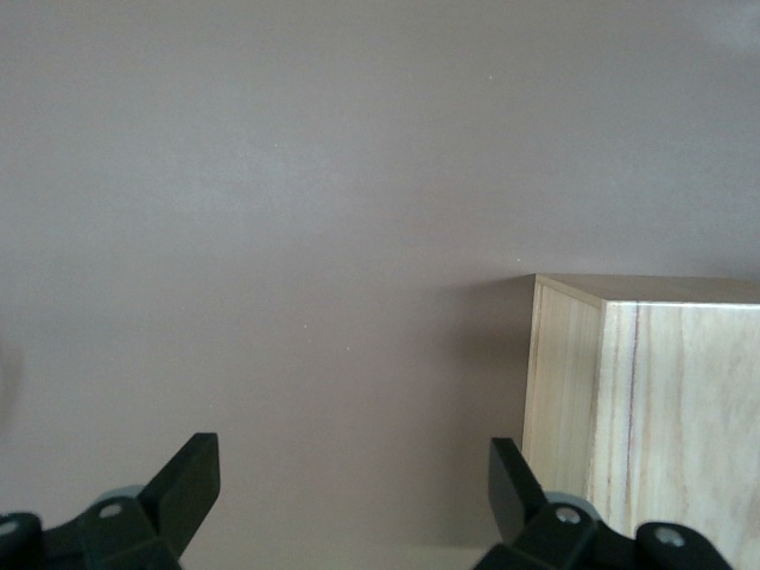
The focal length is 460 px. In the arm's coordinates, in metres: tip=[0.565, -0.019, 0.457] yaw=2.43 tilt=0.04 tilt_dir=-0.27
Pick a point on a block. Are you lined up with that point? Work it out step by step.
Block: pixel (643, 404)
Spot straight below the gripper: (387, 300)
Offset right in the image ≈ 0.239 m
Offset up in the image ≈ -0.073 m
Image right, in the arm's axes = (cos(yaw), sin(yaw)) = (cos(2.43), sin(2.43)) = (-0.757, 0.653)
Image up, in the arm's axes = (-sin(yaw), cos(yaw)) = (-0.653, -0.757)
Move = offset right * image right + offset up * image up = 0.239 * (-0.757, 0.653) + (-0.073) * (-0.653, -0.757) = (-0.133, 0.211) m
Target = tip + move = (0.565, -0.019) + (-0.133, 0.211) = (0.432, 0.192) m
Distance to move = sqrt((-0.133)^2 + 0.211^2) = 0.249 m
Lined up (within 0.02 m)? 0.249 >= 0.02, so no
